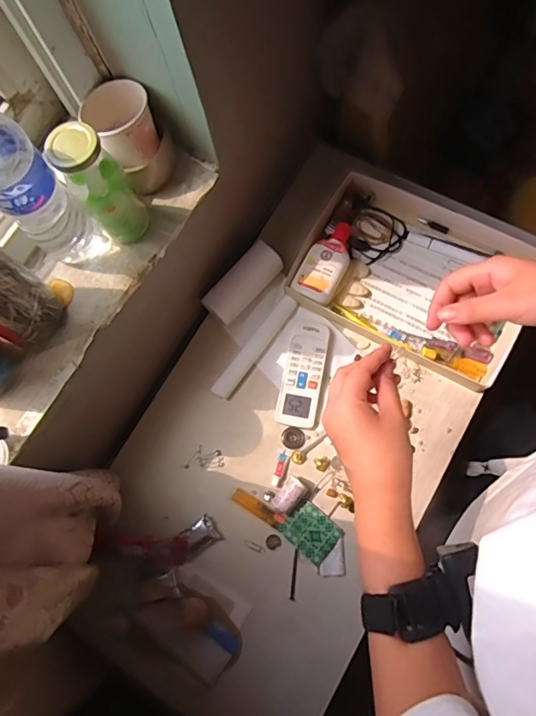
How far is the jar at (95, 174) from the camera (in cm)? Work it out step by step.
Edges: (54, 128), (142, 237)
Real size ≈ 14.1 cm
Size in the image = √((142 - 54)² + (237 - 128)²) = 140 px
Focal length ≈ 480 px
Depth = focal length · real size / size in the image = 480 · 14.1 / 140 = 48.3 cm
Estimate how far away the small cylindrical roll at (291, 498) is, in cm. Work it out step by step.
Edges: (300, 480), (276, 512)
Real size ≈ 5.2 cm
Size in the image = √((300 - 276)² + (512 - 480)²) = 40 px
Depth = focal length · real size / size in the image = 480 · 5.2 / 40 = 62.4 cm
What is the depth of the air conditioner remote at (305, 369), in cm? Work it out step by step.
Edges: (312, 322), (293, 427)
Real size ≈ 15.0 cm
Size in the image = √((312 - 293)² + (427 - 322)²) = 107 px
Depth = focal length · real size / size in the image = 480 · 15.0 / 107 = 67.3 cm
